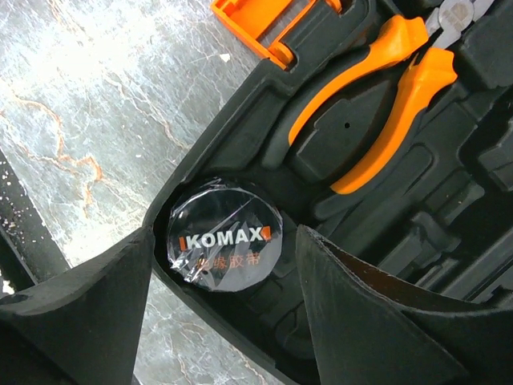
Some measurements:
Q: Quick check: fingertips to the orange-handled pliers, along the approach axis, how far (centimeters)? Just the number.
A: 6.3
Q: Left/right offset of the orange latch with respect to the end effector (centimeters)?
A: right 1.2
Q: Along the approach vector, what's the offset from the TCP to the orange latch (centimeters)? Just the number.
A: 8.3
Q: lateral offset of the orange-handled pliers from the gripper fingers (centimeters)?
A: right 7.7
